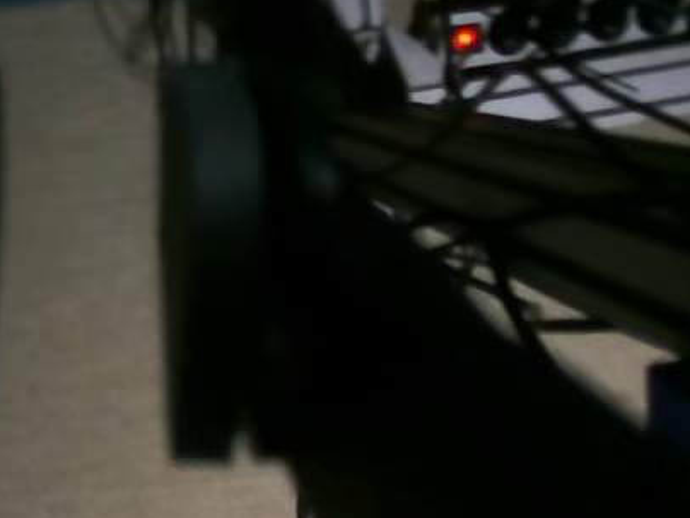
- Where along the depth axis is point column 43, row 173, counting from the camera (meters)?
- About 0.880m
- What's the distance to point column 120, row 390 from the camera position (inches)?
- About 36.8in
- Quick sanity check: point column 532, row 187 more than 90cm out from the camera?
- No
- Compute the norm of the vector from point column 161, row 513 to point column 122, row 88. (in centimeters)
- About 44.6cm
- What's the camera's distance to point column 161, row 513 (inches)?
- About 38.4in
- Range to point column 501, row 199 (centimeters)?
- About 44.4cm
